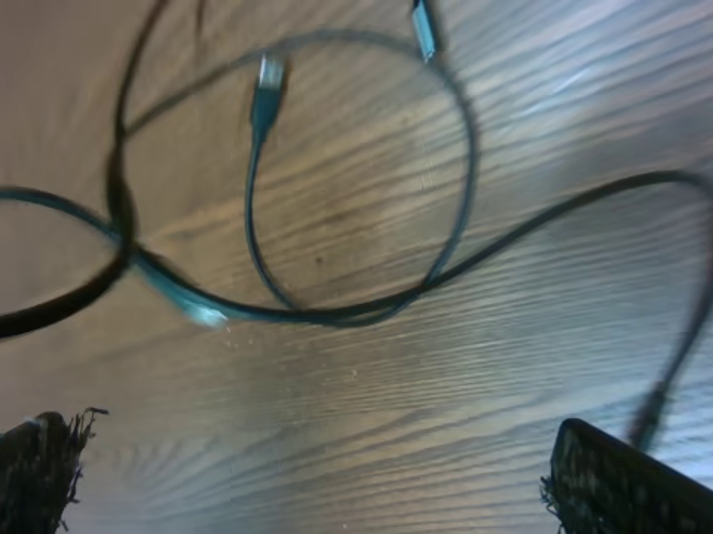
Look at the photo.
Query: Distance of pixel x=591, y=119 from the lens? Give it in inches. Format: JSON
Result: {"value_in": 8.3}
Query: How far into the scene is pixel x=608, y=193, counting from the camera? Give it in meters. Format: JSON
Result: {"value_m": 0.217}
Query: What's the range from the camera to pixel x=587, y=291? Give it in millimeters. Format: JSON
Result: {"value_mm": 232}
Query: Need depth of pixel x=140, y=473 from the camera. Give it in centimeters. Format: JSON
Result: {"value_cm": 44.1}
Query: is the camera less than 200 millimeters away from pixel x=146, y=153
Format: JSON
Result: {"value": false}
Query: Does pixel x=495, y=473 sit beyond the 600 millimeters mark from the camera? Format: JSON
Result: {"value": false}
